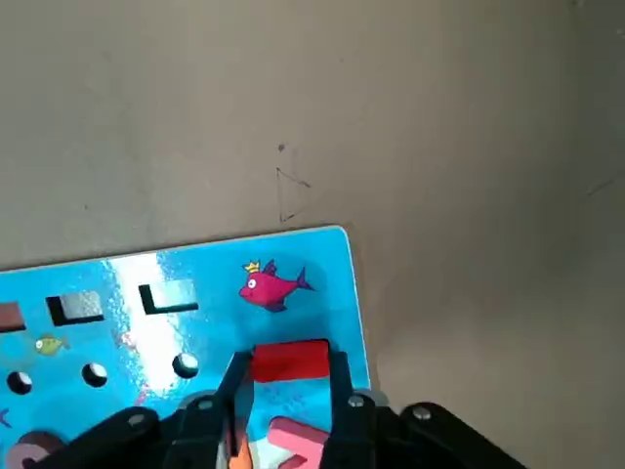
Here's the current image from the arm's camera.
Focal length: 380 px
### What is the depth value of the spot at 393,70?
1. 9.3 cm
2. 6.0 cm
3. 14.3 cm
3. 14.3 cm

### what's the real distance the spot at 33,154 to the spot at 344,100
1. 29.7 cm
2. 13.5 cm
2. 13.5 cm

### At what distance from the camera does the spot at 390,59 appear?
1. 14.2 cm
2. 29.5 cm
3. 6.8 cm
1. 14.2 cm

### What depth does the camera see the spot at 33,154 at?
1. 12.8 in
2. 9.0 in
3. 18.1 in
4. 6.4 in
4. 6.4 in

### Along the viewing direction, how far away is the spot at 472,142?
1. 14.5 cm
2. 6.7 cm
1. 14.5 cm

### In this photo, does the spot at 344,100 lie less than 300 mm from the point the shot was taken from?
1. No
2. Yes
2. Yes

